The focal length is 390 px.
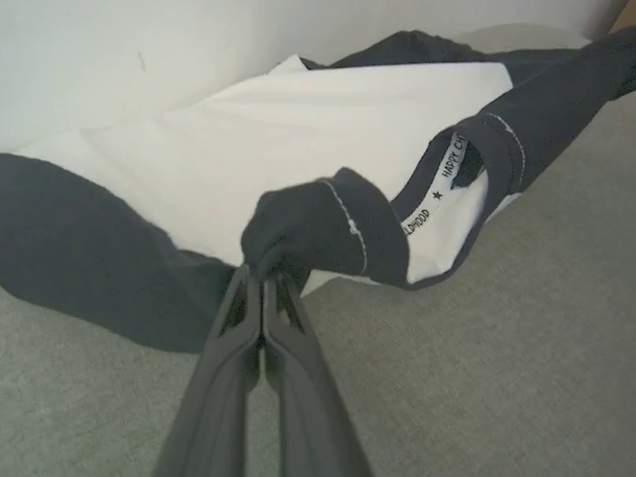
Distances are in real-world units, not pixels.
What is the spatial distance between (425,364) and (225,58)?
39.2cm

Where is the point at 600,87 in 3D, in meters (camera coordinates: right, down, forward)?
(0.144, -0.077, 0.204)

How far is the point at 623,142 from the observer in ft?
1.050

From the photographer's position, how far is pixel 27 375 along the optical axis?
166 mm

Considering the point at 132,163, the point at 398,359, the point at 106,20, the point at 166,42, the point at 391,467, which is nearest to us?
the point at 391,467

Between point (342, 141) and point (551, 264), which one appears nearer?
point (551, 264)

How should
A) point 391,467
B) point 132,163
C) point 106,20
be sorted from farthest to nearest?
point 106,20, point 132,163, point 391,467

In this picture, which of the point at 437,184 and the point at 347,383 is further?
the point at 437,184

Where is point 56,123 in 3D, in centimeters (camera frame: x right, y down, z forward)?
(-27.0, -11.9, 36.6)

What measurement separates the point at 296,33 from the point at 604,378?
0.445 meters

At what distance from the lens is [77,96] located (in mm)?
361

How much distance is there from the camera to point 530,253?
0.771 feet

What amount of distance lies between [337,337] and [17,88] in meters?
0.369

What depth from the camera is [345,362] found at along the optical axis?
18.4 cm

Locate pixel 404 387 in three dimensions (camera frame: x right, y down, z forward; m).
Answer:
(0.038, 0.066, 0.179)

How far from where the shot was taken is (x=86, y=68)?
1.137 feet

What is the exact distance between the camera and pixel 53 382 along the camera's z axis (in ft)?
0.540

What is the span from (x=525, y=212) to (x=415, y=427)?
0.157 m

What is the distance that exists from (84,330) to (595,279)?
0.274 meters

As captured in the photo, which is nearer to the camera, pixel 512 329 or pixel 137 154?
pixel 512 329

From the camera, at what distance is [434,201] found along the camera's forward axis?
20.8 centimetres

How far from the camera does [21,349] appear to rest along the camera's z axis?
0.571 feet

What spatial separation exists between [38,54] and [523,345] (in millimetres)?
430
